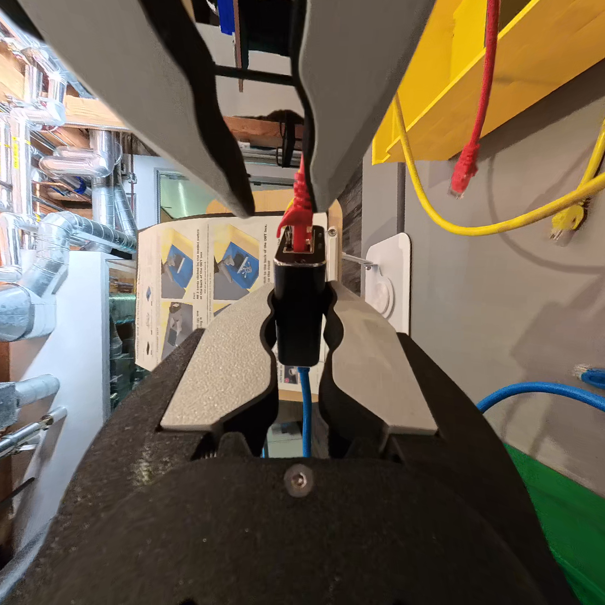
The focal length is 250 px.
Q: Where along the depth axis is pixel x=558, y=473, counting from the camera?
A: about 214 millimeters
Q: If I'm looking through this camera, how far away is pixel x=316, y=155?
A: about 65 millimeters
Q: Is the distance from the camera to pixel x=292, y=261 smaller than the distance from the camera to pixel x=424, y=321? True or false?
A: true
Q: Of pixel x=443, y=353 and pixel x=302, y=355, is the latter farther from the camera? True or false?
A: false
Q: How far into the scene is pixel x=133, y=256, counting from the camera?
A: about 3379 millimeters
Q: Distance, pixel x=292, y=261 to pixel x=443, y=353?
A: about 324 millimeters
